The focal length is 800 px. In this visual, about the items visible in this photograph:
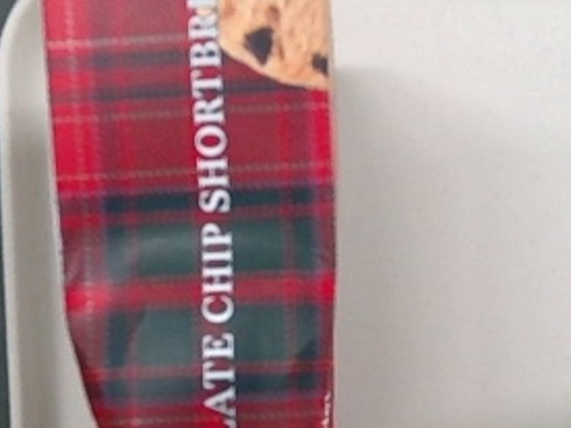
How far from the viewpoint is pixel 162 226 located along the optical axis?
109 millimetres

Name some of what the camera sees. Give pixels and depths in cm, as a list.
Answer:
- box [197,267]: 11.0 cm

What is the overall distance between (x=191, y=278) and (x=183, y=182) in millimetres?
13

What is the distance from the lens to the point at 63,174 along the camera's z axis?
10.9 centimetres

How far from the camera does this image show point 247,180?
0.11 metres

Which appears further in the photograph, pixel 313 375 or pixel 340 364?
pixel 340 364

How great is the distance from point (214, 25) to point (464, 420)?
0.14 metres

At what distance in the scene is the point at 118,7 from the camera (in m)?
0.11

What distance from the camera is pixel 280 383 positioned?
0.362ft

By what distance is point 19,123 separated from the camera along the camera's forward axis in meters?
0.20

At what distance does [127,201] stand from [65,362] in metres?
0.11

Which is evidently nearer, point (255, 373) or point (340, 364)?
point (255, 373)

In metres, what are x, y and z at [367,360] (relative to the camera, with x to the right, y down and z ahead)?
(0.021, 0.038, 0.204)

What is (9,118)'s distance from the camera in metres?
0.20

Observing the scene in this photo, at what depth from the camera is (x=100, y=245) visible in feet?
0.36

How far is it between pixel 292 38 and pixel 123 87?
0.02m

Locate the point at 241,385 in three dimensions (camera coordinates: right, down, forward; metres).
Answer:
(-0.006, 0.024, 0.110)
